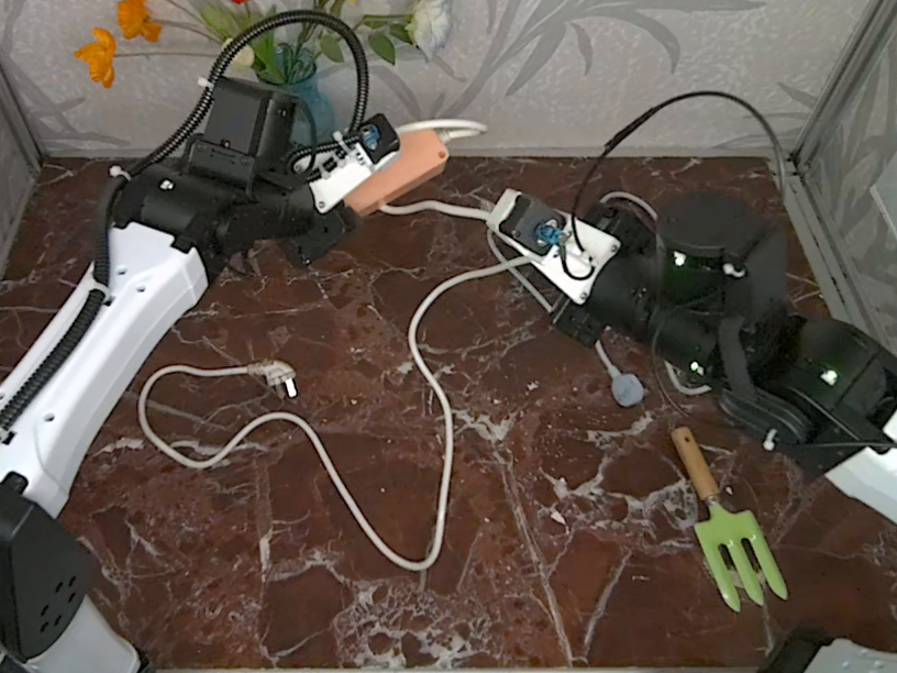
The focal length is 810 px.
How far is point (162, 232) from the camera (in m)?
0.531
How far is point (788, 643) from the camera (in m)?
0.688
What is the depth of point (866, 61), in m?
1.099
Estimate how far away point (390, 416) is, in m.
0.964
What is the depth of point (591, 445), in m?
0.940
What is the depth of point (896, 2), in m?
1.031
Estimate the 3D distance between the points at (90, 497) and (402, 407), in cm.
36.5
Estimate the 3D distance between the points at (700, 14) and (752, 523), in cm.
64.7
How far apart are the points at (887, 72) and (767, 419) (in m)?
0.834
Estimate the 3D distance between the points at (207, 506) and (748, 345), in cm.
62.7
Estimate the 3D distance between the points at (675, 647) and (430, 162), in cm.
54.0
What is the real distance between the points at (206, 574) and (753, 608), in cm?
56.3
